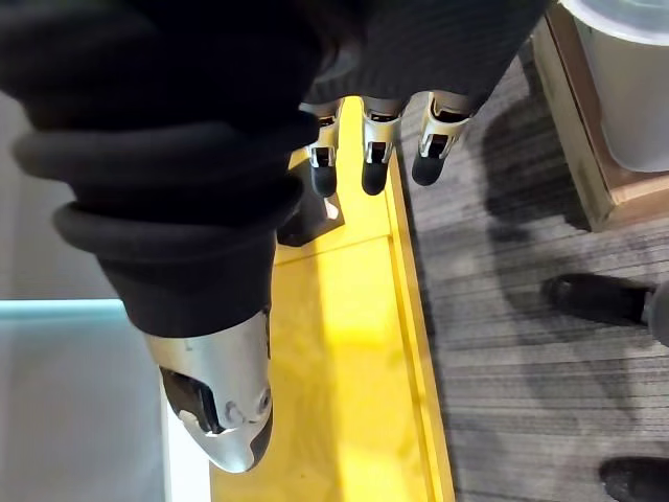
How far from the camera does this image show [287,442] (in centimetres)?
52.6

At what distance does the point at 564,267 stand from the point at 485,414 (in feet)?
0.932

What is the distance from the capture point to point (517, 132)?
569mm

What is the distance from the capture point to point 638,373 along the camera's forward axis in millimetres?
451

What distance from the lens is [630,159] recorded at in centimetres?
30.5

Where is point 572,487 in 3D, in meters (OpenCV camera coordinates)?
(0.376, 0.349, 0.477)

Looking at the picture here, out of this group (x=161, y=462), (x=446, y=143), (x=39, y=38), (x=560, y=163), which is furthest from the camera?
(x=161, y=462)

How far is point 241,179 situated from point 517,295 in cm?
60.5

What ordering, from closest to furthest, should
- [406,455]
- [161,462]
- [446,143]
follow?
[446,143]
[406,455]
[161,462]

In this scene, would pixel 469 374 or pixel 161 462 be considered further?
pixel 161 462

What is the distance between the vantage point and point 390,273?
0.459 m

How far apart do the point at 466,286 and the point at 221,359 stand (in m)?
0.598

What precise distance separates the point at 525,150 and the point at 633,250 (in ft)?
0.753

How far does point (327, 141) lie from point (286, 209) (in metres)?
0.102

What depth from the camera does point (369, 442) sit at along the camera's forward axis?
17.92 inches

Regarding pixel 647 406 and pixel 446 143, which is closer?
pixel 446 143

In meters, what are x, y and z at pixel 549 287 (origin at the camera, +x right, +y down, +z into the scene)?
(0.365, 0.042, 0.521)

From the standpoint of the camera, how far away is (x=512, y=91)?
0.578 m

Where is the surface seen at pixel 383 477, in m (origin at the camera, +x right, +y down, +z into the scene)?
(0.078, 0.304, 0.443)

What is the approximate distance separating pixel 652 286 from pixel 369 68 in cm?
60.3

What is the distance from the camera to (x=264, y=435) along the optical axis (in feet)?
0.285

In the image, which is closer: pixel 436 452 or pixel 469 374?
pixel 436 452

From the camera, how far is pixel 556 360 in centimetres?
50.6
